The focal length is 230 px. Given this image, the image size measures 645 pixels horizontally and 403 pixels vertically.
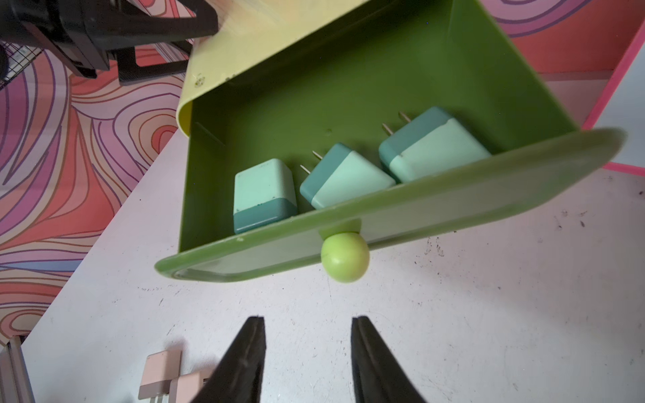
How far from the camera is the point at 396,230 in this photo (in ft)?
0.388

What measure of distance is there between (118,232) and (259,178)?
0.546 metres

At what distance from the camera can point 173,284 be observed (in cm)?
38.2

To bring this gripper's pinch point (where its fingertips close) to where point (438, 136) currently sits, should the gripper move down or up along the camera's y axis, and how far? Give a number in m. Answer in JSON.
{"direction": "up", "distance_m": 0.083}

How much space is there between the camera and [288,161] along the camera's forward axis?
0.576 feet

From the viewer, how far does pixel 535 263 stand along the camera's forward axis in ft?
0.709

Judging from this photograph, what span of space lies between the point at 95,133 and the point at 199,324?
519 millimetres

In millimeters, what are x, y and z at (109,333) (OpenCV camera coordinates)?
(-349, 212, 386)

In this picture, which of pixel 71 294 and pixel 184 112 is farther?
pixel 71 294

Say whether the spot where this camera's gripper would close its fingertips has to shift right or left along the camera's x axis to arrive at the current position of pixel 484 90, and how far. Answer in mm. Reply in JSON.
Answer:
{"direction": "right", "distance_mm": 95}

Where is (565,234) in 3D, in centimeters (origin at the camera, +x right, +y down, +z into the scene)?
(24.3, 3.0, 21.7)

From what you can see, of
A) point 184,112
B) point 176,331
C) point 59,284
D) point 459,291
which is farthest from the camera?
point 59,284

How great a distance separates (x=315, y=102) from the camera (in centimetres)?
18.2

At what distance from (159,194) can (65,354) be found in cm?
30.8

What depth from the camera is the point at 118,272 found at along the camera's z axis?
45.1 cm

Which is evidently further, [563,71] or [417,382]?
[563,71]

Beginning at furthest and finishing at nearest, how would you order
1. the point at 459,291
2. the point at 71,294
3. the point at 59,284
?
1. the point at 59,284
2. the point at 71,294
3. the point at 459,291

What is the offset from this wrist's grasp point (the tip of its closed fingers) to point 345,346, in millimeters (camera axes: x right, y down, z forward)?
(35, 96, 150)

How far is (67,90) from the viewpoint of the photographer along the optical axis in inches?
19.17

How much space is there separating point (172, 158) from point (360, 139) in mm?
577

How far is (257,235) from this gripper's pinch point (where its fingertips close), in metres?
0.045

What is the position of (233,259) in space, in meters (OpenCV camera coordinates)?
(-0.041, 0.028, 0.118)

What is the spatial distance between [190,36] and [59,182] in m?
0.585

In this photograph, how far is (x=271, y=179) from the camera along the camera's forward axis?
0.156 m

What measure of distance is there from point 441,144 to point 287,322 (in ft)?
0.832

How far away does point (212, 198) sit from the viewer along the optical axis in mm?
169
